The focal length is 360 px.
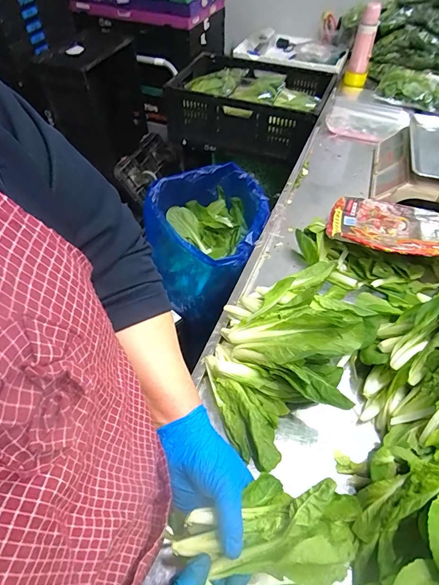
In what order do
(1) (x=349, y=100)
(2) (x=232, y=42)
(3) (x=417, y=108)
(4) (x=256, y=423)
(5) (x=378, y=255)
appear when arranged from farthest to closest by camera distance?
1. (2) (x=232, y=42)
2. (1) (x=349, y=100)
3. (3) (x=417, y=108)
4. (5) (x=378, y=255)
5. (4) (x=256, y=423)

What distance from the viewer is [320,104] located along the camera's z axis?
4.608 ft

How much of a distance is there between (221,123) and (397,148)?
0.69 meters

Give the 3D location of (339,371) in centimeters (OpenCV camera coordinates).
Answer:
(20.1, 13.4, 58.7)

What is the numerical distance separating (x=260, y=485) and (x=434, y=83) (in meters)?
1.55

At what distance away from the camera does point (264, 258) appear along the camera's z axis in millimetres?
819

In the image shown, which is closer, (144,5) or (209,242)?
(209,242)

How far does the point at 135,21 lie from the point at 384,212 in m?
1.37

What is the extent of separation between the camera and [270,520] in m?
0.33

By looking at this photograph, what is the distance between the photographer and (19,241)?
7.56 inches

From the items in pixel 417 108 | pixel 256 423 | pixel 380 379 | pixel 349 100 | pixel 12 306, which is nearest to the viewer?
pixel 12 306

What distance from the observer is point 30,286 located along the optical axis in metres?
0.19

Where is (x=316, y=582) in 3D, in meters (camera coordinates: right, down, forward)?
(0.082, 0.244, 0.286)

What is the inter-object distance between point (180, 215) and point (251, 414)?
63.3 cm

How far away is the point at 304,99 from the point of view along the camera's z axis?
1.48 meters

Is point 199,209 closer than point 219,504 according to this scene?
No

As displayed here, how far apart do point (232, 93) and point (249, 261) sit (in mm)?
1017

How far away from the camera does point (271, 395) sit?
0.56 meters

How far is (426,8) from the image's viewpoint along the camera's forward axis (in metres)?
1.31

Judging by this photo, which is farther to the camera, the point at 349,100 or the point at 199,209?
the point at 349,100

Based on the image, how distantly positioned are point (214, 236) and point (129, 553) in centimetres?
82.7

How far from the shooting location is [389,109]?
1.29 meters

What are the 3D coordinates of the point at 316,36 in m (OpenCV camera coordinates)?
(0.428, -1.120, 1.611)
